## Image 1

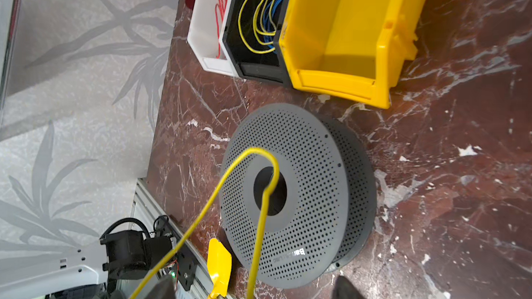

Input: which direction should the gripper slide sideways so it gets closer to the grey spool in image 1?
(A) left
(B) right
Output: (B) right
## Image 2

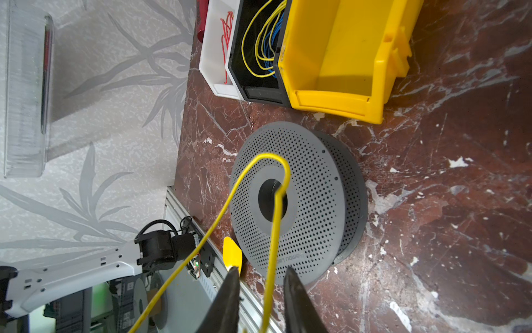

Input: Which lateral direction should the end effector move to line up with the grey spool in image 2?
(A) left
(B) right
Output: (B) right
